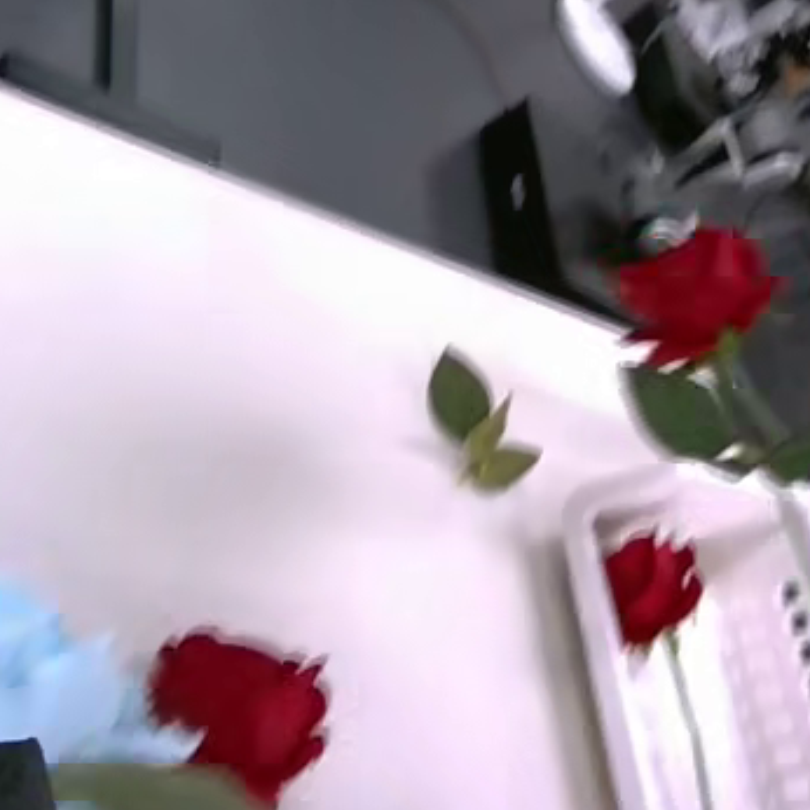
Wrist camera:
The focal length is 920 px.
[request] To grab the red flower at 647,586 from the side while staying clear of the red rose at 265,722, approach from its right or left side, camera's view?
[reply] Right.
[request] In a camera coordinate system whose z axis points into the scene, would the red rose at 265,722 sit at a lower z than the red flower at 647,586?
[reply] Yes.
[request] If the arm drove the camera straight at either of the red rose at 265,722 or the red flower at 647,586 at the same speed, which would leave less time to stop before impact?
[reply] The red rose.
[request] Tapping the red rose at 265,722 on its right edge sends it which way, toward the centre or away from the centre of the image?
[reply] Away from the centre.
[request] When the red flower at 647,586 is dragged toward the photo's centre, which side of it leads, left or right?
[reply] Left.
